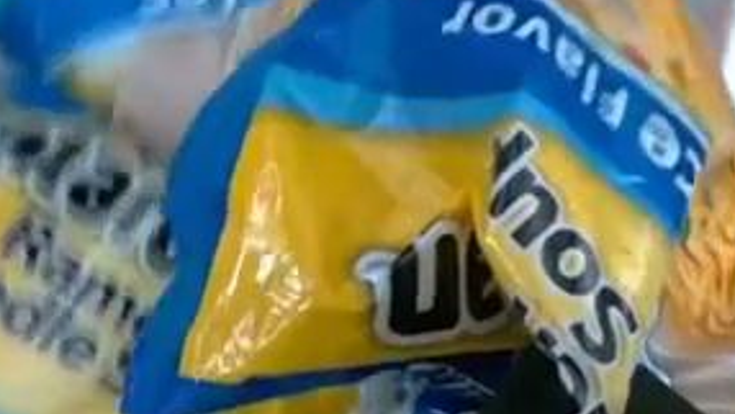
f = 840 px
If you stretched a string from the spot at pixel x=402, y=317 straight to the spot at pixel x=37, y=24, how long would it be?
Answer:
12.2cm
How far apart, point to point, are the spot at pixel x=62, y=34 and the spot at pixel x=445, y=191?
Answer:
11.7cm
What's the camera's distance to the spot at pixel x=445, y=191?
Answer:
9.3cm
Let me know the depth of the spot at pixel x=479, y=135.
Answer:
9.1cm
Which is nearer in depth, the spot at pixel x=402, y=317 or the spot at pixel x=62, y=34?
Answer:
The spot at pixel x=402, y=317
